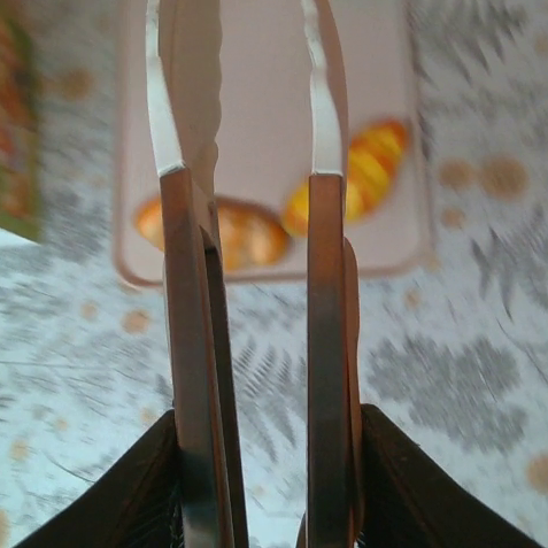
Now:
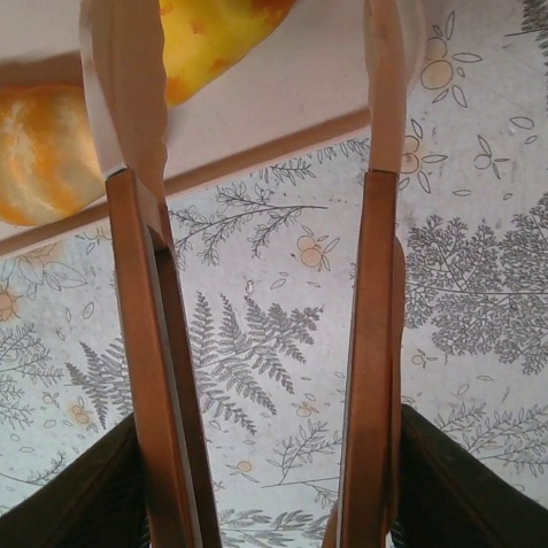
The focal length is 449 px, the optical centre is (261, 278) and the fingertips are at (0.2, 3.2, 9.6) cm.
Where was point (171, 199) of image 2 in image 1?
[275, 286]
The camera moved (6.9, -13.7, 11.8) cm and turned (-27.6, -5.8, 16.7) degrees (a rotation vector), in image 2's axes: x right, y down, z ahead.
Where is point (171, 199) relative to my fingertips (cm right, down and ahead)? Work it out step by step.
In image 1: (275, 286)
Lens distortion: small
Without the rotation = (275, 286) rotated by (27.6, 5.8, -16.7) degrees = (293, 43)
Shift in y = 43 - 199 = -156 px
Pixels from centre = 43 - 278 = -235 px
Depth = (focal length * move down - pixels from centre * move ahead) / shift = (449 * (-13.7) - (-235) * 11.8) / (-156) = (-6151.3 - (-2773)) / (-156) = -3378.3 / (-156) = 21.7 cm
Right of the camera = (x - centre x) * depth / focal length = (171 - 261) * 21.7 / 449 = -4.3 cm
Down from the camera = (y - centre y) * depth / focal length = (199 - 278) * 21.7 / 449 = -3.8 cm
From the fingertips = (right, down, depth) - fingertips = (-4.3, -3.8, 21.7) - (0.2, 3.2, 9.6) = (-4.5, -7.0, 12.1) cm
Is that point where the fingertips would close? no
